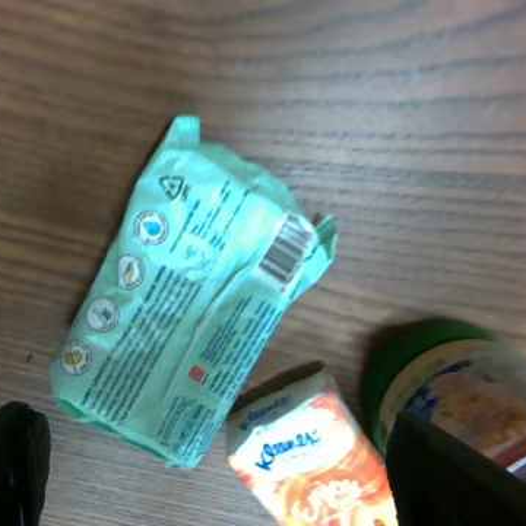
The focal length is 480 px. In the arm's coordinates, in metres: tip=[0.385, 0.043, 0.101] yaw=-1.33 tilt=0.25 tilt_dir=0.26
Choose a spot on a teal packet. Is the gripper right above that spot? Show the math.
Teal packet: at (219, 253)
Where the gripper would land: (212, 307)
Gap right in the picture ≈ 0.003 m
Gap up in the picture ≈ 0.021 m
Picture right, in the arm's axes = (cos(yaw), sin(yaw)) = (cos(-1.33), sin(-1.33)) = (0.238, -0.971)
Picture up, in the arm's axes = (-sin(yaw), cos(yaw)) = (0.971, 0.238)
Move = gap right * picture right + gap up * picture up = 0.003 * (0.238, -0.971) + 0.021 * (0.971, 0.238) = (0.021, 0.002) m
Target = tip + move = (0.385, 0.043) + (0.021, 0.002) = (0.406, 0.045) m
Length of the move = sqrt(0.021^2 + 0.002^2) = 0.021 m
Lined up (within 0.02 m)? 0.021 >= 0.02, so no
